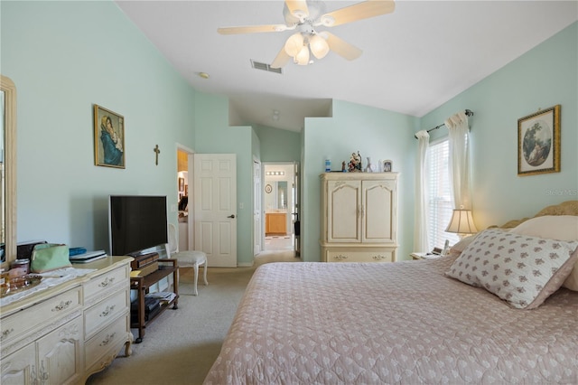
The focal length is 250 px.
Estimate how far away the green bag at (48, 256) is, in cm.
154.0
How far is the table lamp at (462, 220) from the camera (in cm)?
267.0
